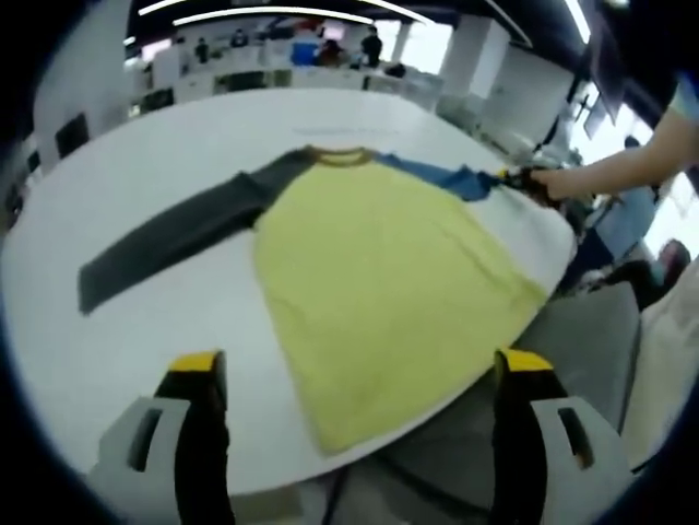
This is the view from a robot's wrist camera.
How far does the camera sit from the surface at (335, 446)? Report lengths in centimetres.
13.9 cm.
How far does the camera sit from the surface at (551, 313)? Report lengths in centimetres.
27.1 cm.
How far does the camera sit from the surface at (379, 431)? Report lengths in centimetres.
15.3 cm.
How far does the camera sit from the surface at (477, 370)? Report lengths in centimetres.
20.3 cm.
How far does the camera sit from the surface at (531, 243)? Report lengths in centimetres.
38.9 cm.
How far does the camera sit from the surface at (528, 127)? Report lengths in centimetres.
317.2 cm.
